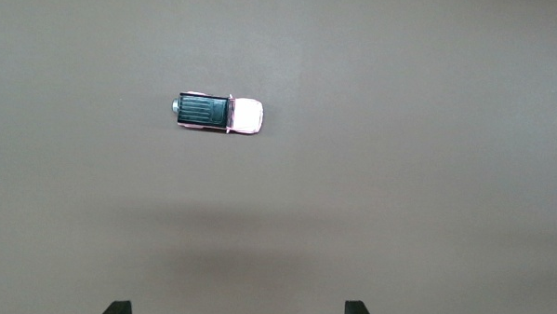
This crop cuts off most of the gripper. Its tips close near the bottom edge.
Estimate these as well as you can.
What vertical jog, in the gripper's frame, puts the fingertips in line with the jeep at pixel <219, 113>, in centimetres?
Up by 11.5 cm.
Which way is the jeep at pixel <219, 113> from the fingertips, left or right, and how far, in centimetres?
Left by 5.2 cm.
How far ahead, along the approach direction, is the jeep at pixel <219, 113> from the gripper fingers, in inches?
Around 14.7 in.
